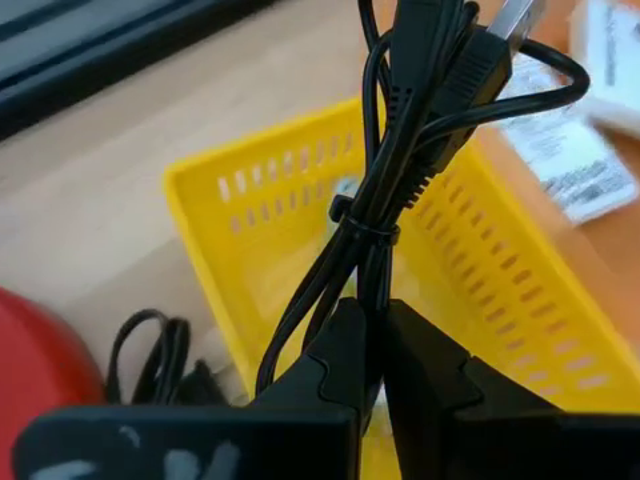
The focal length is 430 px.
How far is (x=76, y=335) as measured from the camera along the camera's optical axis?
17.2 cm

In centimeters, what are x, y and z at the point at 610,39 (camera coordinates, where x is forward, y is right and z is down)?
(23.8, 16.1, -11.1)

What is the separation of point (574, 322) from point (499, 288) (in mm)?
32

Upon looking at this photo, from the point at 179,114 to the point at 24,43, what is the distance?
0.263 ft

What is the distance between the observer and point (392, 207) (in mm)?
95

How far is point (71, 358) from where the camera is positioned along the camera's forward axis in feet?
0.500

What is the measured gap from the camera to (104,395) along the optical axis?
0.159 metres

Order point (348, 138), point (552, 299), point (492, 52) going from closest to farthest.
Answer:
point (492, 52) < point (552, 299) < point (348, 138)

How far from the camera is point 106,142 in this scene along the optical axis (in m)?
0.212

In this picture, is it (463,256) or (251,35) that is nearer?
(463,256)

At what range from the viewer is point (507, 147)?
21.6cm

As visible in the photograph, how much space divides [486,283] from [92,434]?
0.169 m

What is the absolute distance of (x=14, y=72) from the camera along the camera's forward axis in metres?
0.203

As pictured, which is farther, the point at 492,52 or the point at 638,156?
the point at 638,156

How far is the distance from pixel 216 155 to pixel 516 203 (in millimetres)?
108

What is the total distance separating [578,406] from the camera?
155 millimetres

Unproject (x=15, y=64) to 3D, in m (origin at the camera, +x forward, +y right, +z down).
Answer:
(0.205, -0.145, -0.084)

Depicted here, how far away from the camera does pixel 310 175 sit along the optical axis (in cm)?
18.5

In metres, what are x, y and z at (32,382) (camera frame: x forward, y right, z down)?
(0.140, -0.094, 0.047)

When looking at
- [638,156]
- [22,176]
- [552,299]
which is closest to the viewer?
[552,299]

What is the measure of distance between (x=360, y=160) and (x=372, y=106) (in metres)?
0.090

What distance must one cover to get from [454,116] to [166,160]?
0.159 m

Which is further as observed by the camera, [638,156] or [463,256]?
[638,156]
